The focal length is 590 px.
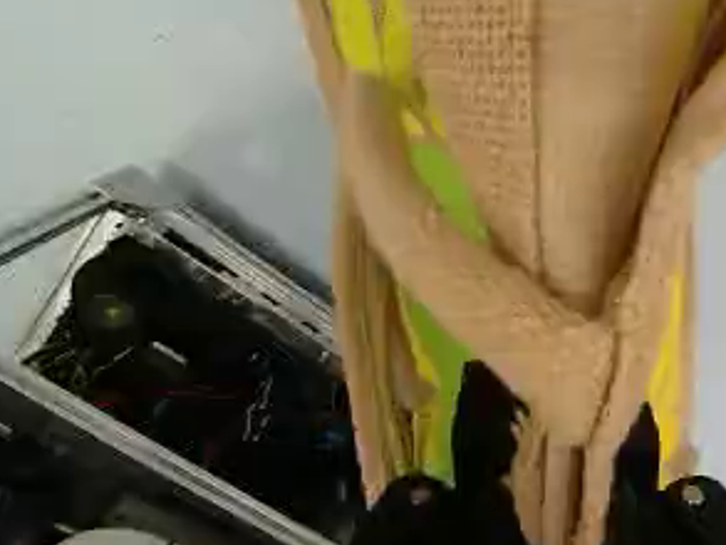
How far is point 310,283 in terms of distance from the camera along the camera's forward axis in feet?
2.50

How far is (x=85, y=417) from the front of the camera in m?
0.46

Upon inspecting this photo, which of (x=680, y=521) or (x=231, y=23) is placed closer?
(x=680, y=521)

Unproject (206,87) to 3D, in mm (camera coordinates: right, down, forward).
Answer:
(-154, -194, 689)

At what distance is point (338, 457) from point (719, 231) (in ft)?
1.61

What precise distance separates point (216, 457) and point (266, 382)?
0.09m

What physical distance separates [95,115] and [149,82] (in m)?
0.08

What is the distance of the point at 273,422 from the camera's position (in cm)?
66.6

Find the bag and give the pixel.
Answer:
(593,1)

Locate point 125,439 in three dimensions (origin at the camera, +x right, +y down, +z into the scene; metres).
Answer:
(-0.150, 0.110, 0.466)

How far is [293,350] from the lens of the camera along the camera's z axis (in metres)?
0.69

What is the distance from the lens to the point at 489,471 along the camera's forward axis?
127 millimetres

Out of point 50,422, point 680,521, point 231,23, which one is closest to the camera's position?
point 680,521

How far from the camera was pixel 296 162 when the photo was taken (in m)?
0.70

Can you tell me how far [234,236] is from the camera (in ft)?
2.49

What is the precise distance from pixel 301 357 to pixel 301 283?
0.348ft

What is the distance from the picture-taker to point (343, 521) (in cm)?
70.1
